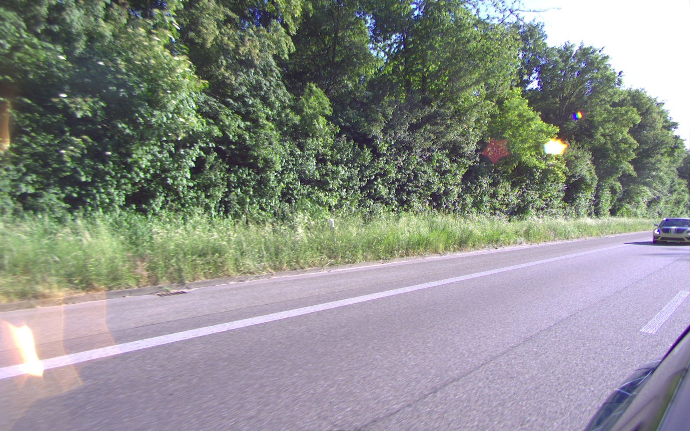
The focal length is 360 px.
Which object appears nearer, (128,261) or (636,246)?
(128,261)

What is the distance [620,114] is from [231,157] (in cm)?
3921

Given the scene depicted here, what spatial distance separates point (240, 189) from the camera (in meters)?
12.5

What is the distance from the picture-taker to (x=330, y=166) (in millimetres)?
14805

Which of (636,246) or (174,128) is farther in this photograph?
(636,246)

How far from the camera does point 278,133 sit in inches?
496

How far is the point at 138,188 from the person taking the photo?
10.5 m

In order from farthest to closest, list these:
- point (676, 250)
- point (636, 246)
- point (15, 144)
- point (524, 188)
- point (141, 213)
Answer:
point (524, 188) → point (636, 246) → point (676, 250) → point (141, 213) → point (15, 144)

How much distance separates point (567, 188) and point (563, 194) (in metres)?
1.71

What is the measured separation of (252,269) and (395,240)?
512 centimetres

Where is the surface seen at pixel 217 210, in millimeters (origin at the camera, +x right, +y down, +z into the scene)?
(-4143, -24, 12058)

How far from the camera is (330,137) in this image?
48.9ft

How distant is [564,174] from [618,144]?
1694 centimetres

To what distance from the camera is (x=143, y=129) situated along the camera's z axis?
9.80 meters

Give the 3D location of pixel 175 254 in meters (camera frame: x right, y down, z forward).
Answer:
(-3.43, 0.87, 7.45)

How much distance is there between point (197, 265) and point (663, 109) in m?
61.7

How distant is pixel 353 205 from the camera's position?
15458 mm

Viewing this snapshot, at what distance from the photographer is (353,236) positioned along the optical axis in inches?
426

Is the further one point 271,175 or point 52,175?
point 271,175

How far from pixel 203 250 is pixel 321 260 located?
311cm

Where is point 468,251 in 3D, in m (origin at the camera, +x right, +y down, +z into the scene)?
(5.03, 1.52, 14.05)

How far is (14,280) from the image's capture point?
19.1 feet

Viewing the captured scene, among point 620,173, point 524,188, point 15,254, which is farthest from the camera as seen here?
point 620,173
